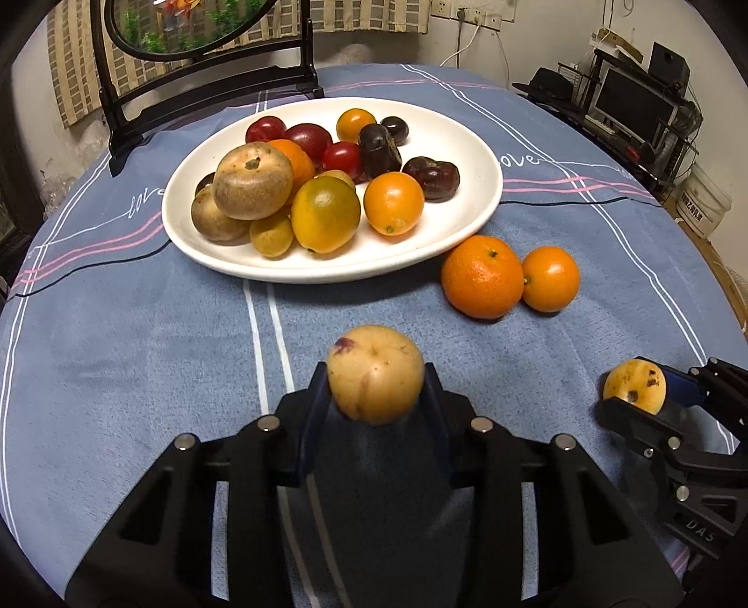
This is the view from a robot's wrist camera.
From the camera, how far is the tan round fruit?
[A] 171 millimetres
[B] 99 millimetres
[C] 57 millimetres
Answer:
[B] 99 millimetres
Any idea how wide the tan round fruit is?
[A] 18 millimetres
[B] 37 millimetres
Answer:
[B] 37 millimetres
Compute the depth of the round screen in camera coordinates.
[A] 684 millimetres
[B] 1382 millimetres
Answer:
[A] 684 millimetres
